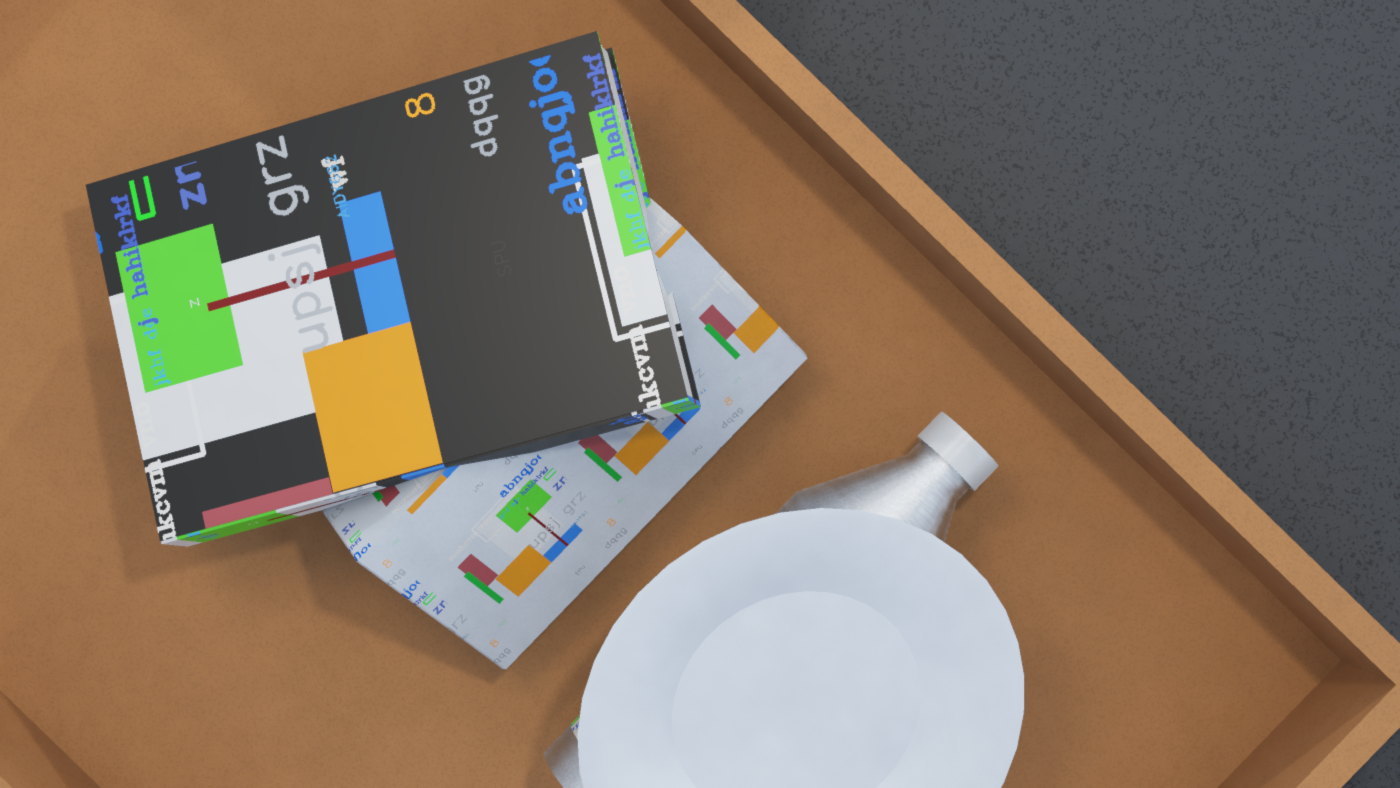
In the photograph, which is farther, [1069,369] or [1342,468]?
[1342,468]

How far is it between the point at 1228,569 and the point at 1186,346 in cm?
8.9

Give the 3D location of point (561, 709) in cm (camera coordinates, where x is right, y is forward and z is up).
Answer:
(-5.5, 90.6, -12.5)

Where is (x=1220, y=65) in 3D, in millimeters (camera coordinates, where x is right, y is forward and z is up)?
(206, 906, 130)

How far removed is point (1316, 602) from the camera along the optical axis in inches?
32.79

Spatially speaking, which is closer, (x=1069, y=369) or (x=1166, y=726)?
(x=1069, y=369)

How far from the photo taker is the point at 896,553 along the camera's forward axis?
814 mm

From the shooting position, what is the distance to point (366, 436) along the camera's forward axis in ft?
2.696

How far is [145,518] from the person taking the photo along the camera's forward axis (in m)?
0.905

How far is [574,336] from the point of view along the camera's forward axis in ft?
2.661

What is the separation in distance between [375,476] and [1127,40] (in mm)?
342

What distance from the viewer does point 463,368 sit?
32.19 inches

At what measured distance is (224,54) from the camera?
90.4 cm

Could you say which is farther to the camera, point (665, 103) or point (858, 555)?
point (665, 103)

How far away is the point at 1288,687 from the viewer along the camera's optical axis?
90.5 cm

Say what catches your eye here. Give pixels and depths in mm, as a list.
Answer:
- book (389,292): 826 mm

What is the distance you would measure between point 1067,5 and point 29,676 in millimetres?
488

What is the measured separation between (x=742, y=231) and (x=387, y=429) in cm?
17.1
